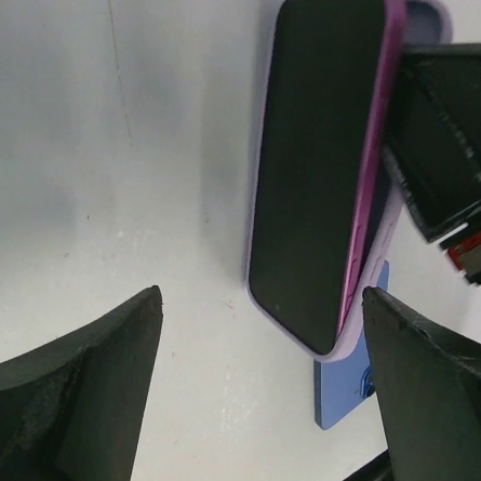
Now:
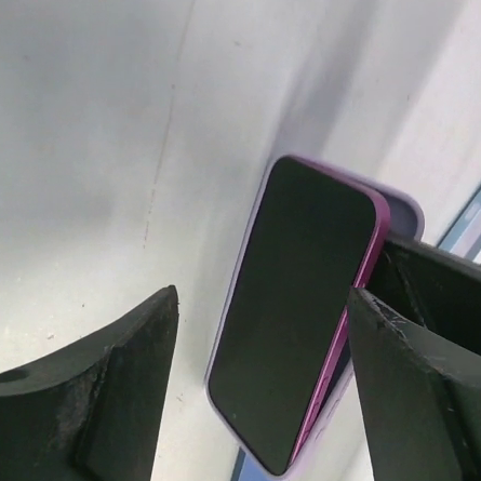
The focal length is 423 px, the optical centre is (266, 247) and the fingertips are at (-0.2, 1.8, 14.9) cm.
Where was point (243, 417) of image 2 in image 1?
[286, 306]
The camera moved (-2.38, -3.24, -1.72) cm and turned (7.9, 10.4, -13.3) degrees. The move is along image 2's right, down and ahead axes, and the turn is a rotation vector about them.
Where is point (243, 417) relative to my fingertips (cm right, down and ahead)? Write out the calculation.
Same point in image 1: (286, 306)
Lens distortion: small
Corrected for the turn = (286, 306) rotated by (-7.9, -10.4, 13.3) degrees = (187, 362)
Shift in x = 187 − 243 = -56 px
Pixels from centre = 187 − 266 = -79 px
Depth = (focal length × move right − pixels from centre × move ahead) / shift = (423 × (-2.38) − (-79) × (-1.72)) / (-56) = (-1006.74 − 135.88) / (-56) = -1142.62 / (-56) = 20.4 cm
Right of the camera = (x − centre x) × depth / focal length = (243 − 266) × 20.4 / 423 = -1.1 cm
Down from the camera = (y − centre y) × depth / focal length = (417 − 247) × 20.4 / 423 = 8.2 cm
Offset = (right, down, depth) − fingertips = (-1.1, 8.2, 20.4) − (-0.2, 1.8, 14.9) = (-0.9, 6.4, 5.5) cm
Between the fingers? no
